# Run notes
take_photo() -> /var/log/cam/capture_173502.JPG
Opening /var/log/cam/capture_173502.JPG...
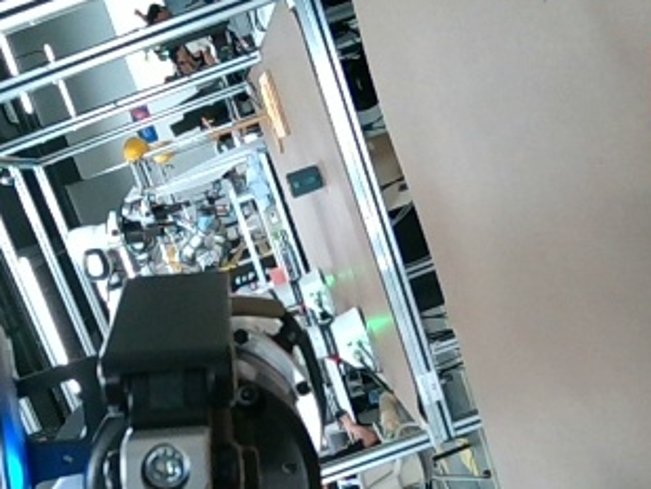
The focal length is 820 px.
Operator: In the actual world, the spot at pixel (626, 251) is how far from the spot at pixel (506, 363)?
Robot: 49.8 cm
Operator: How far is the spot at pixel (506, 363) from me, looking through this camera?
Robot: 114.3 cm
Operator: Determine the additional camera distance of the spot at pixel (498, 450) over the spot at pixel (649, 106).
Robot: 81.1 cm
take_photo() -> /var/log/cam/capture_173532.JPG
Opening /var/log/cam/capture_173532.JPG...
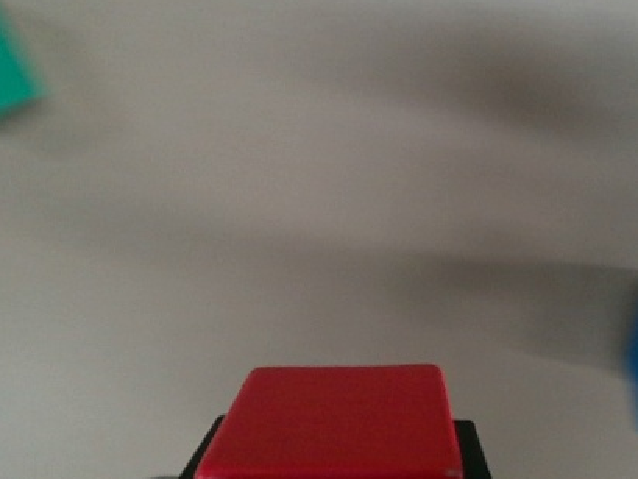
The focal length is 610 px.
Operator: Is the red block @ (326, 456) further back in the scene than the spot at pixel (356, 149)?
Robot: No
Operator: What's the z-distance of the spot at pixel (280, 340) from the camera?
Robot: 32.5 cm
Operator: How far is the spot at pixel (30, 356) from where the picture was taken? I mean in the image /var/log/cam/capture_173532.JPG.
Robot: 39.1 cm
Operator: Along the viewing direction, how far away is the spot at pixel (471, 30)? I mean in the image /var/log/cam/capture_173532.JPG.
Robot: 23.3 cm
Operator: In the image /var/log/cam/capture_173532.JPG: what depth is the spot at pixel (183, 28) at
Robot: 27.2 cm
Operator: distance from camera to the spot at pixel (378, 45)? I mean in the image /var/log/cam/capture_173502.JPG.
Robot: 127.1 cm
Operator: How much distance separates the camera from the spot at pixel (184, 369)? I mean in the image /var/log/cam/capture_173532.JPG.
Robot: 35.5 cm
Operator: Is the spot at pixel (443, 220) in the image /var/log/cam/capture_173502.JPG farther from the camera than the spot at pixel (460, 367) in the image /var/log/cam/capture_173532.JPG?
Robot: Yes
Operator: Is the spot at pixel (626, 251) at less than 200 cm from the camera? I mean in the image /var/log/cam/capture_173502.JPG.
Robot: Yes
